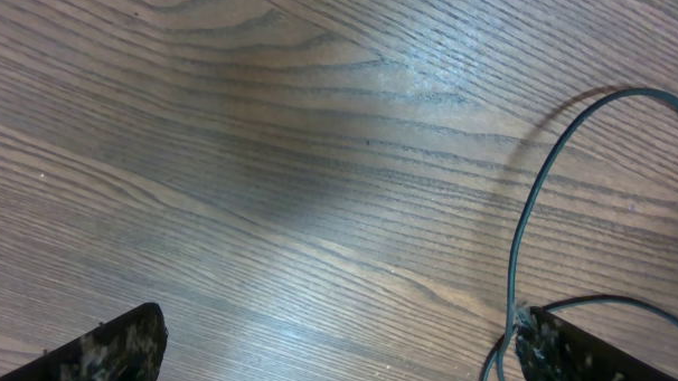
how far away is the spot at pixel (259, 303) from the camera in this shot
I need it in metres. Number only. 0.259
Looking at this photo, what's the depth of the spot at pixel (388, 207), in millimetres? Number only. 235
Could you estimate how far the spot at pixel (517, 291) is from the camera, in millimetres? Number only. 258
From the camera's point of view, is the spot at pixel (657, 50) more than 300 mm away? No
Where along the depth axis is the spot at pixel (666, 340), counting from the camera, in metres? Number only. 0.274
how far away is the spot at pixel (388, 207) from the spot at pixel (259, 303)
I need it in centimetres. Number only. 11.6
